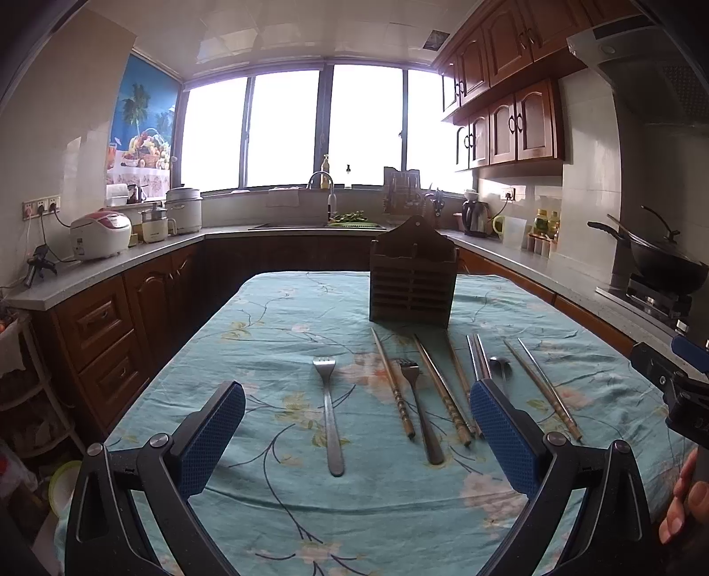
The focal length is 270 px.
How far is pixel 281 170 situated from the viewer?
2.041 meters

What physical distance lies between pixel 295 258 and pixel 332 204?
1.919ft

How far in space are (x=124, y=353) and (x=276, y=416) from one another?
0.951 m

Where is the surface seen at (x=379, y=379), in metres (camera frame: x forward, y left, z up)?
(0.324, -0.028, -0.090)

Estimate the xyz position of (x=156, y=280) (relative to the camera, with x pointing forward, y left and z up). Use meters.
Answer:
(0.997, 0.888, 0.106)

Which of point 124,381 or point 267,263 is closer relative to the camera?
point 124,381

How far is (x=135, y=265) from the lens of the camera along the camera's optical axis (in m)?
0.838

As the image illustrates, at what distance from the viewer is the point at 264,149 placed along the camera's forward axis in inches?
77.24

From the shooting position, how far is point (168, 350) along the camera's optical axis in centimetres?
110.0

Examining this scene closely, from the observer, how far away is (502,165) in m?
1.387

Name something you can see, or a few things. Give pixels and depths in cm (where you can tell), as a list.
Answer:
- brown slatted wooden utensil holder (414,277): 44.6 cm
- lone fork (329,416): 26.1 cm
- metal spoon (500,367): 34.5 cm
- teal floral cloth (274,337): 41.4 cm
- rice cooker (101,234)
- sink (316,226)

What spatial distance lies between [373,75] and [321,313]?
240.8 centimetres

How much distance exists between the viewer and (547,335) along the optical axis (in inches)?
17.49

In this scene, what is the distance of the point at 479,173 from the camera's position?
2.109 metres

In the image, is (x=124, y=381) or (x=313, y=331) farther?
(x=124, y=381)

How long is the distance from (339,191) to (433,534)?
6.710 ft

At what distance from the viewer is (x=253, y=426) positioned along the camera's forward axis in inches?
9.42

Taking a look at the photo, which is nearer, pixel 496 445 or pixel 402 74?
pixel 496 445
